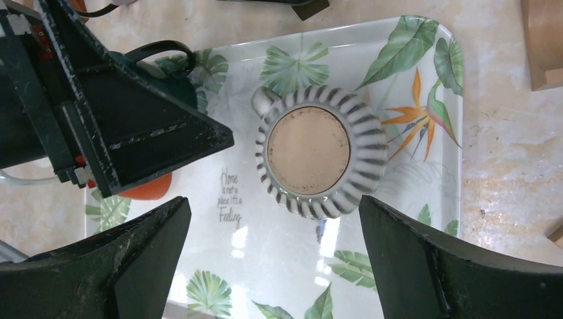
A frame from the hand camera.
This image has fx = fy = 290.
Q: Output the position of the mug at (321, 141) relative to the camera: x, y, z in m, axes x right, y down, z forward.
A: (0.026, -0.013, 0.189)
